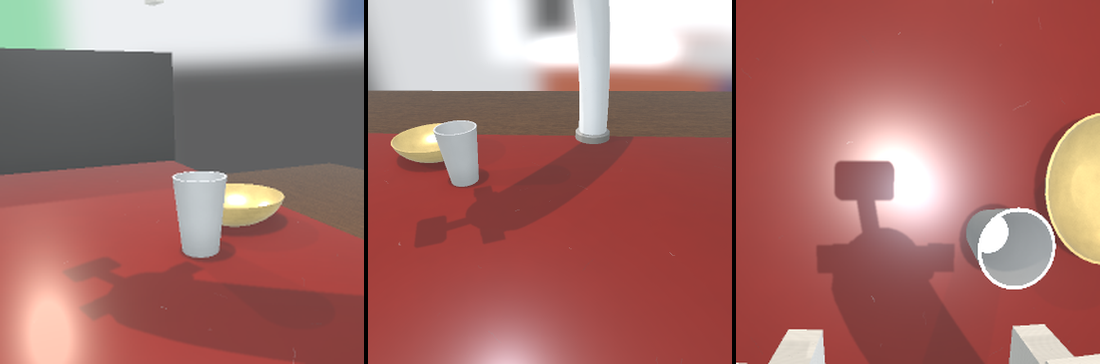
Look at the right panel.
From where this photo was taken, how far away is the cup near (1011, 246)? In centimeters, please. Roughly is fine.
46 centimeters

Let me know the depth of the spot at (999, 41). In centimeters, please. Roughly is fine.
48 centimeters

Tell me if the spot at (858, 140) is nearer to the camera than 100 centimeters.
yes

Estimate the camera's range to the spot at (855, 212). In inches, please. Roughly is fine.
18 inches

